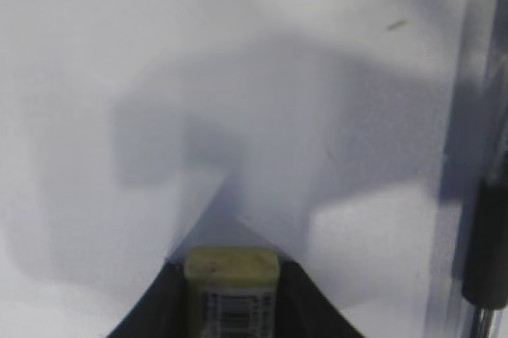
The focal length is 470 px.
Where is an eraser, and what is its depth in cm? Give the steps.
Location: (231, 314)
Edges: (189, 315), (274, 315)
Apparent span = 274 − 189 = 85 px
Actual span ≈ 2.0 cm
Depth = focal length × actual span ÷ apparent span = 470 × 2.0 ÷ 85 = 11.1 cm
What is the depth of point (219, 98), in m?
0.101
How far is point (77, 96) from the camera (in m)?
0.101
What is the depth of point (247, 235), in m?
0.115
